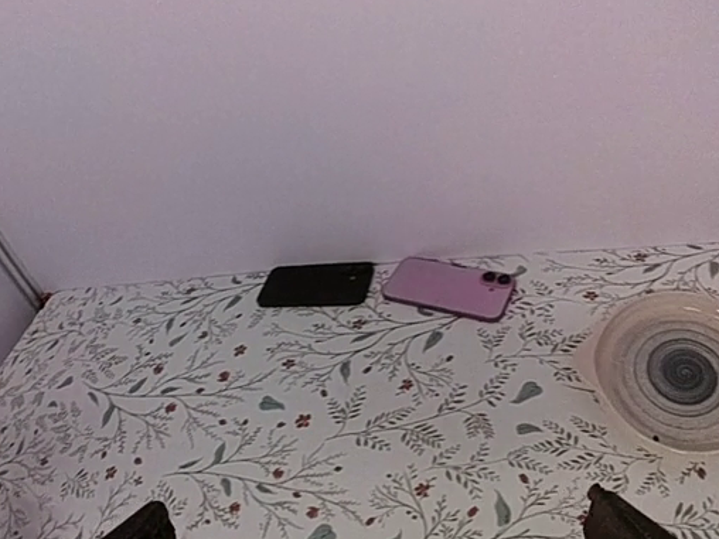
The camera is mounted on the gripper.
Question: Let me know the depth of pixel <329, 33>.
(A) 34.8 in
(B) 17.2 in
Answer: B

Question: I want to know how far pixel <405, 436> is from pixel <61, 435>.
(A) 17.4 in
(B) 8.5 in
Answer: A

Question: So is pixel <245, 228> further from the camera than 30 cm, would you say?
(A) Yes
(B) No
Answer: A

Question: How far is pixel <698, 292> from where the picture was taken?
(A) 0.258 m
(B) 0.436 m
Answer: B

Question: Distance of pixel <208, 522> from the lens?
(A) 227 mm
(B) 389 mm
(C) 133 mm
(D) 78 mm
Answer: B

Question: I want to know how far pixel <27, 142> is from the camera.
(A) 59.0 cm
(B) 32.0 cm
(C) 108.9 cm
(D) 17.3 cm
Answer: A

